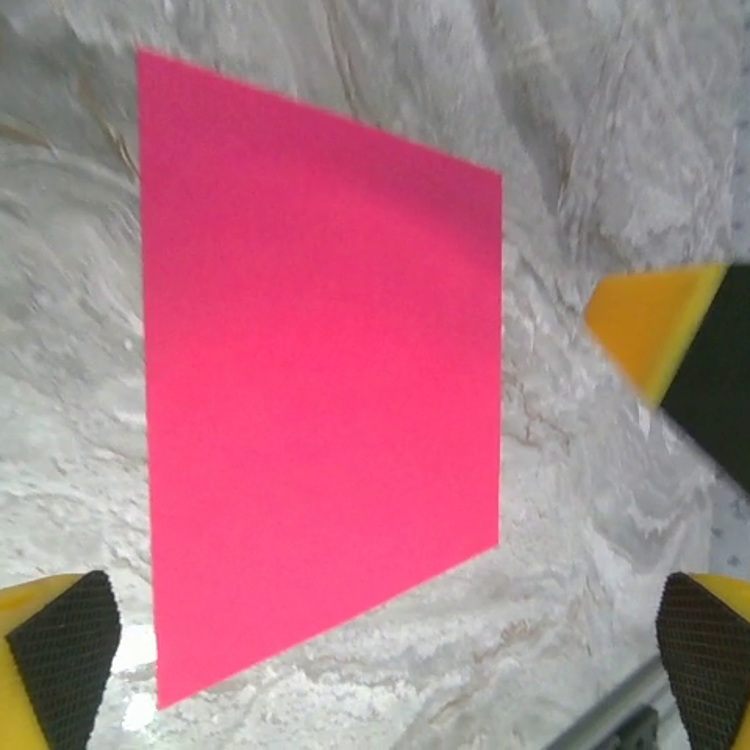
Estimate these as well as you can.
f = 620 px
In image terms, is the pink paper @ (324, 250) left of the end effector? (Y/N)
Y
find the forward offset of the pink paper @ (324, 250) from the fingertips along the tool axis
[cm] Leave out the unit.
14.9
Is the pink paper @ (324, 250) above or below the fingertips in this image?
above
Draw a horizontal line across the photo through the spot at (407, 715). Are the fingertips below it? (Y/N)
N
